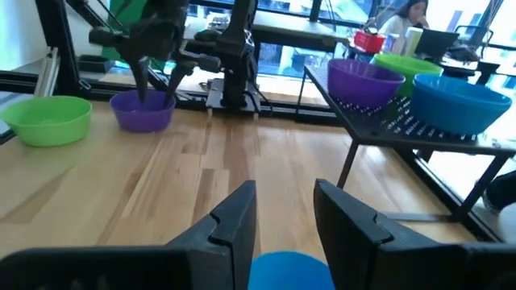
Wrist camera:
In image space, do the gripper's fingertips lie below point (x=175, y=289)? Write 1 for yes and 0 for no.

0.

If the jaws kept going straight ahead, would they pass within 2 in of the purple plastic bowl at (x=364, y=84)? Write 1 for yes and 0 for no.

0

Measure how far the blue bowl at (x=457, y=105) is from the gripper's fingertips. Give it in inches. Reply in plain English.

12.8 in, roughly.

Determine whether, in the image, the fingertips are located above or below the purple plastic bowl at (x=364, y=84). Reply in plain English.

The fingertips appear below the purple plastic bowl at (x=364, y=84) in the image.

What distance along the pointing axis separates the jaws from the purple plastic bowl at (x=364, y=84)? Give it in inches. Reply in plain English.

Around 11.0 in to go.

